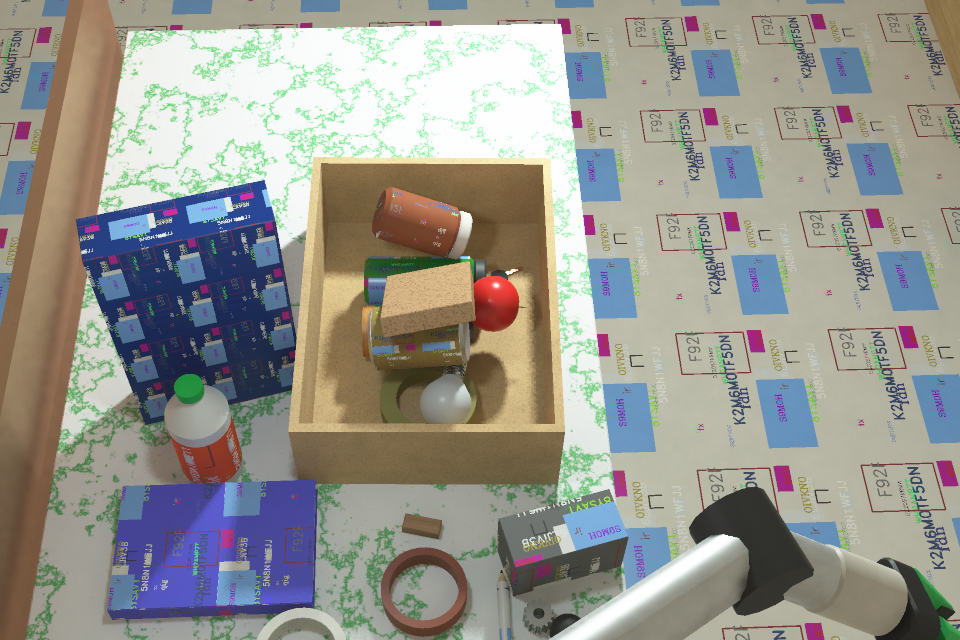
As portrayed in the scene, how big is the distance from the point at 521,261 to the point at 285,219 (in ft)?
1.06

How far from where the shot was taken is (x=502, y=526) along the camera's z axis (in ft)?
4.51

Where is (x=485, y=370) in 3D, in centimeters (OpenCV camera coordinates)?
(0.7, 6.2, 157.5)

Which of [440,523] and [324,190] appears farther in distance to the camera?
[324,190]

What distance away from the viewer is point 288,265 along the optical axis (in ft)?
5.47

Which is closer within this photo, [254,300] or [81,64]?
[254,300]

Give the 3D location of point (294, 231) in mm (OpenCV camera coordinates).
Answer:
(-246, -118, 1701)

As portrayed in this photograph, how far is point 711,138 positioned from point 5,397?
6.450 ft

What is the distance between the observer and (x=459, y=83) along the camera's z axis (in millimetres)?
1865

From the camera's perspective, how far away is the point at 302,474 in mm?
1465

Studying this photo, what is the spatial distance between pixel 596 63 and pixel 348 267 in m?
1.61

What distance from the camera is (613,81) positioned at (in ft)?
10.09

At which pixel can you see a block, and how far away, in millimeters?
(422,526), 1441 millimeters

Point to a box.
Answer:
[194,294]

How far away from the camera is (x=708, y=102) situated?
303.9 cm

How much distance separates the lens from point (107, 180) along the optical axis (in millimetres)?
1747

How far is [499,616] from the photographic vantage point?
4.541 feet

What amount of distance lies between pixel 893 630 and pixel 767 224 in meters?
1.86

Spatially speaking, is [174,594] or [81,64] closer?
[174,594]
